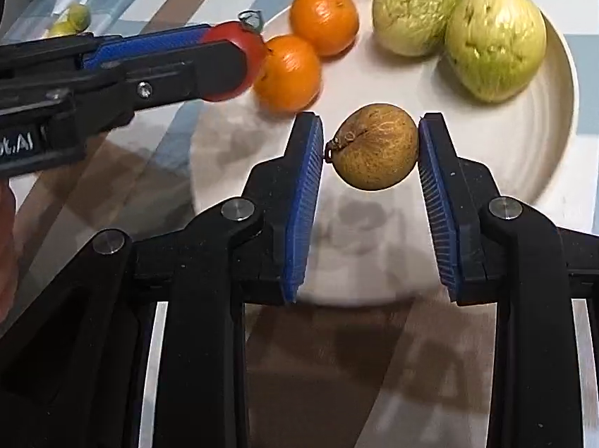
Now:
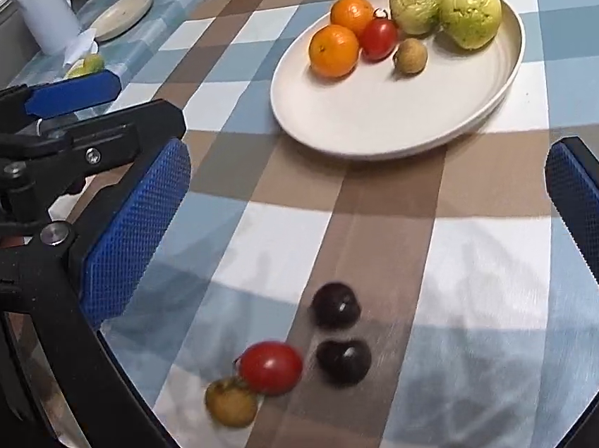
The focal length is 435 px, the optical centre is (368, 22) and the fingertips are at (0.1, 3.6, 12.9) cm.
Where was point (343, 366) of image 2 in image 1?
out of view
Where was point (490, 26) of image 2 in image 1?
[524, 74]
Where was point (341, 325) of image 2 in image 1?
out of view
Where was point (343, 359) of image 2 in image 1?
out of view
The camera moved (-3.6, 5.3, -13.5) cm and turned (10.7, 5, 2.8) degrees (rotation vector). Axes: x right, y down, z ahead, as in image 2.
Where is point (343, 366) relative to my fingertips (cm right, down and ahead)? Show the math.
In image 1: out of view, so can't triangulate
Depth by eye: about 15.7 cm
Right of the camera: about -1.2 cm
Down from the camera: about 16.3 cm
Offset = (right, down, depth) - fingertips = (-1.2, 16.3, 15.7) - (0.1, 3.6, 12.9) = (-1.3, 12.7, 2.8) cm
If I closed now, would that point be between the fingertips? no
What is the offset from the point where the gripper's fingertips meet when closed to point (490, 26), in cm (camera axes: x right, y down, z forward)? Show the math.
In image 1: (524, 74)
Lens distortion: small
Corrected for the turn = (524, 74) rotated by (-10.7, -5, -2.8) degrees = (492, 150)
Parallax in y = 150 - 26 = 124 px
Pixels from centre = 150 - 22 = 128 px
Depth = (focal length * move down - pixels from centre * move ahead) / parallax = (435 * 5.3 - 128 * (-13.5)) / 124 = (2305.5 - (-1728)) / 124 = 4033.5 / 124 = 32.5 cm
Right of the camera: about 9.4 cm
Down from the camera: about 0.3 cm
Offset = (right, down, depth) - fingertips = (9.4, 0.3, 32.5) - (0.1, 3.6, 12.9) = (9.3, -3.3, 19.6) cm
If I closed now, would that point be between the fingertips? no
